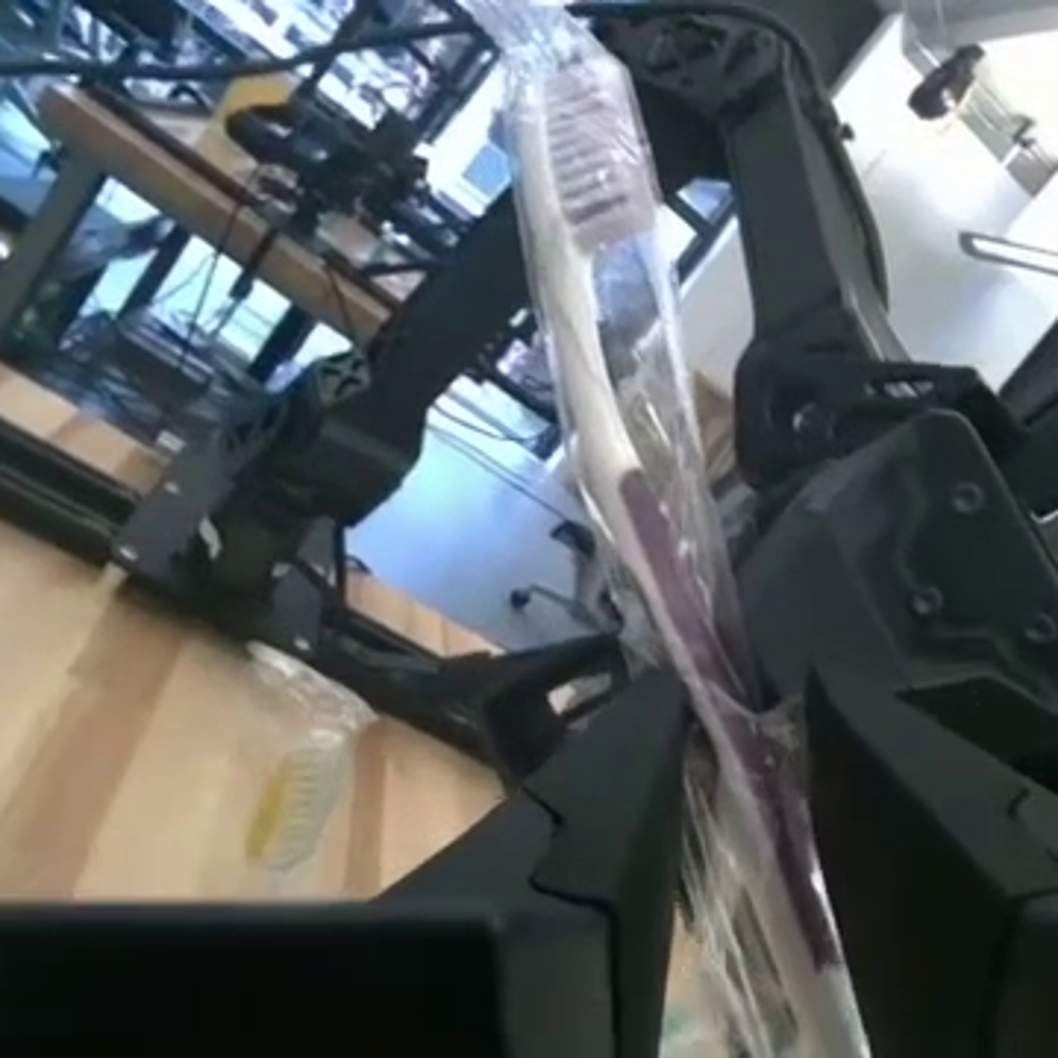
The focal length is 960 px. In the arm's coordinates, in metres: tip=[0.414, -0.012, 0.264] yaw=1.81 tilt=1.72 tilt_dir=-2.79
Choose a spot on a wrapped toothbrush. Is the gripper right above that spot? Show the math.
Wrapped toothbrush: at (730, 771)
Spot straight below the gripper: below the image
Gap right in the image ≈ 0.004 m
Gap up in the image ≈ 0.005 m
Image right, in the arm's axes = (cos(yaw), sin(yaw)) = (cos(1.81), sin(1.81)) = (-0.237, 0.972)
Image up, in the arm's axes = (-sin(yaw), cos(yaw)) = (-0.972, -0.237)
Move = gap right * image right + gap up * image up = 0.004 * (-0.237, 0.972) + 0.005 * (-0.972, -0.237) = (-0.006, 0.003) m
New position = tip + move = (0.414, -0.012) + (-0.006, 0.003) = (0.408, -0.009) m
Distance to move = sqrt((-0.006)^2 + 0.003^2) = 0.007 m
Lined up (within 0.02 m)? 0.007 < 0.02, so yes
